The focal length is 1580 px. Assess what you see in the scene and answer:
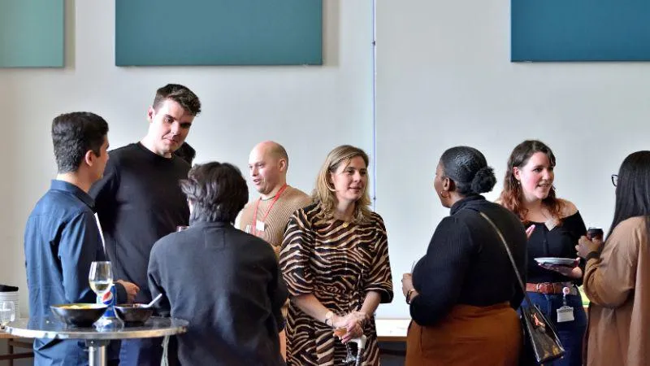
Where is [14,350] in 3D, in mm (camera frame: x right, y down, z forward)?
(-2313, 1243, 11746)

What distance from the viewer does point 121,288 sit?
5566 millimetres

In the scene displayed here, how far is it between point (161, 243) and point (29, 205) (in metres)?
6.65

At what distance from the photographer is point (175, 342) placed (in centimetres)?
526

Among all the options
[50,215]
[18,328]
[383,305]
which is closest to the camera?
[18,328]

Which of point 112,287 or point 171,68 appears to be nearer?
point 112,287

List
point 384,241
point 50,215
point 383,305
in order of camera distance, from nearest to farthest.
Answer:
point 50,215
point 384,241
point 383,305

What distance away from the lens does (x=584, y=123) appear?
37.7 ft

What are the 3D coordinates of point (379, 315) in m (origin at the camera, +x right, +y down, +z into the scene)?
(0.39, 0.96, 11.44)

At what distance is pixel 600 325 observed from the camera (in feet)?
23.0

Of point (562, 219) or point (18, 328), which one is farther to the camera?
point (562, 219)

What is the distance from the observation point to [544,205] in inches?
336

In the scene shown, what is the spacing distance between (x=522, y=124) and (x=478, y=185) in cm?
518

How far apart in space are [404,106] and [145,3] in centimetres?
208

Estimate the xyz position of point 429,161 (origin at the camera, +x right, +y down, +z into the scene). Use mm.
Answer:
(752, -155, 11367)

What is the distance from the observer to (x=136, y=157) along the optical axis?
6764 millimetres

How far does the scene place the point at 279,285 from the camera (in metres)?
5.46

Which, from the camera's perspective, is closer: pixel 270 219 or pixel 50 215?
pixel 50 215

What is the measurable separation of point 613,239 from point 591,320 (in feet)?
1.71

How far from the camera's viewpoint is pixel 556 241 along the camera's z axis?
26.9 ft

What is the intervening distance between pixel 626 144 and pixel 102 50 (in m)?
3.92

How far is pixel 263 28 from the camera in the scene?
1166cm

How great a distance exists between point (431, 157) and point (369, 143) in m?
0.48
